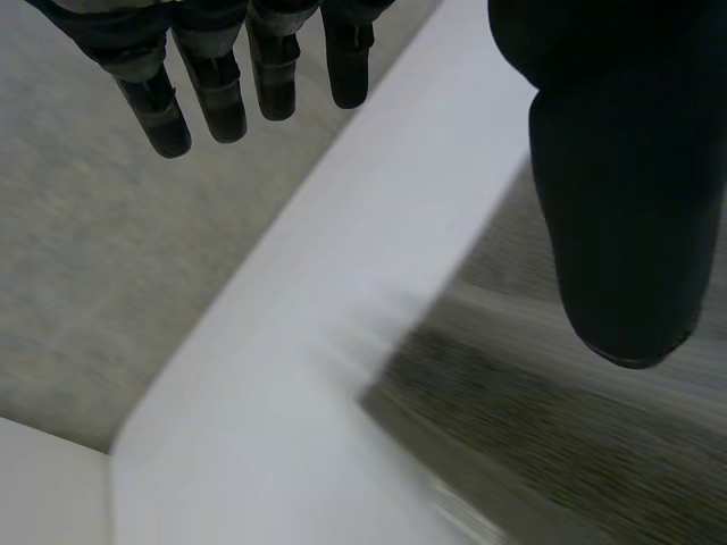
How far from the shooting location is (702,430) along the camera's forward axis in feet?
0.623

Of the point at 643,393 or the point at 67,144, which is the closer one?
the point at 643,393

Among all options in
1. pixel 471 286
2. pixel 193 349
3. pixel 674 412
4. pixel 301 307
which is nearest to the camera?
pixel 674 412

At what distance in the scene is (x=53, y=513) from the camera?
44.9 centimetres

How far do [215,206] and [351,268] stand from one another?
10.59 inches

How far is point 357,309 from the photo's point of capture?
1.335 ft

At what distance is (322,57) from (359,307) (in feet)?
1.406

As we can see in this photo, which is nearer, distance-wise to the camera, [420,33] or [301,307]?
[301,307]

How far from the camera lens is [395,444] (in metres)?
0.293

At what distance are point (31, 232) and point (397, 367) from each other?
18.46 inches

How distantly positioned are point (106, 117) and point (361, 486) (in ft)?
1.678

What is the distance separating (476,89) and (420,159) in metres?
0.102

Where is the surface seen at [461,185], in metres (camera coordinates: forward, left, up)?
(0.413, -0.090, 0.084)

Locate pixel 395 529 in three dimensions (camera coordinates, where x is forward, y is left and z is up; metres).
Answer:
(0.257, -0.018, -0.147)

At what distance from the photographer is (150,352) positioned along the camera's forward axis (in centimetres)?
61.3

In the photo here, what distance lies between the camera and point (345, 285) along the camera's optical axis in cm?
44.4

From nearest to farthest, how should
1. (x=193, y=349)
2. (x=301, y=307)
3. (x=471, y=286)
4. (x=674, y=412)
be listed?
(x=674, y=412) < (x=471, y=286) < (x=301, y=307) < (x=193, y=349)

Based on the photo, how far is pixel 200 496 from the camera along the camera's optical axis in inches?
15.91

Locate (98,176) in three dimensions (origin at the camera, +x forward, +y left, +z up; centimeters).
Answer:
(54.0, 32.5, 12.2)

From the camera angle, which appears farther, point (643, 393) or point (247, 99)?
point (247, 99)

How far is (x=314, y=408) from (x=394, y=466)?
10.5 centimetres

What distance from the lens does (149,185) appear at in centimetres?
57.1

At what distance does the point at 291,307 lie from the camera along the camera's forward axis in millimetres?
488
